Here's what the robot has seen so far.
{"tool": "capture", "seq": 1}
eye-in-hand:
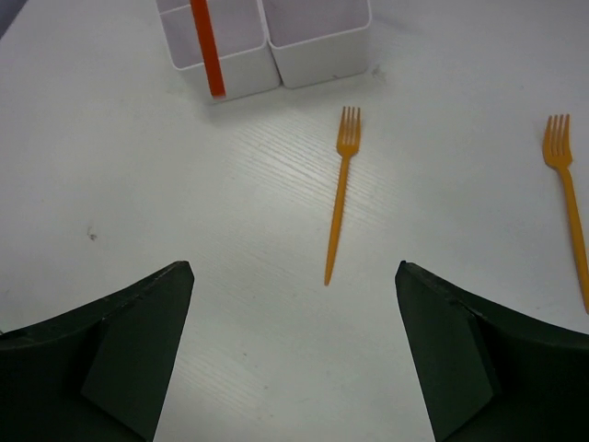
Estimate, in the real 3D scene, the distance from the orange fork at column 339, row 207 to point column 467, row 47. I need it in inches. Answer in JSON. {"result_in": 8.4}
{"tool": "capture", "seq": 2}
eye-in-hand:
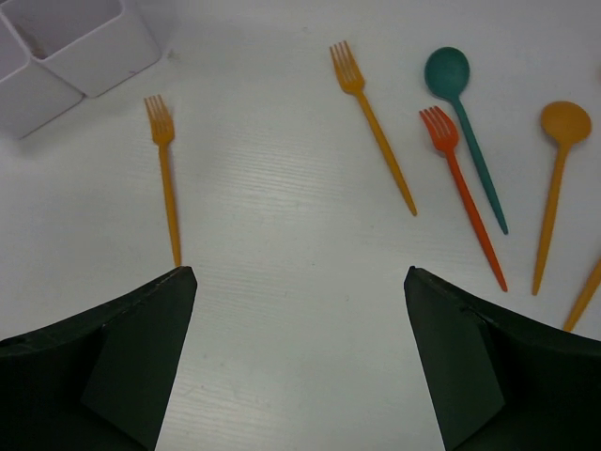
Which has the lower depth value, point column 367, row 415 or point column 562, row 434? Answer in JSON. {"result": "point column 562, row 434"}
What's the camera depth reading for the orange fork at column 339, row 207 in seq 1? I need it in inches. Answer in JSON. {"result_in": 13.9}
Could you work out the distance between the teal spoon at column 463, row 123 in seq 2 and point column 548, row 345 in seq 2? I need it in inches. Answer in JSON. {"result_in": 12.0}
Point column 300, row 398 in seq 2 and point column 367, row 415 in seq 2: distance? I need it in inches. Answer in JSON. {"result_in": 2.2}
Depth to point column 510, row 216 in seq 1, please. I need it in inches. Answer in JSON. {"result_in": 13.0}
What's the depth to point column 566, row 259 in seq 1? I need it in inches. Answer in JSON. {"result_in": 12.4}
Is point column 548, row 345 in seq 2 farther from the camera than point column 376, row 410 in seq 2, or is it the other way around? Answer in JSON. {"result": "point column 376, row 410 in seq 2"}
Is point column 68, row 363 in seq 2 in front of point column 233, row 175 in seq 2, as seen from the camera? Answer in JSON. {"result": true}
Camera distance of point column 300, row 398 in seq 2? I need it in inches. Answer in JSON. {"result_in": 12.6}
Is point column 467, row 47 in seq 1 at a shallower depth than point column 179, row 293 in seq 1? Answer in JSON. {"result": false}
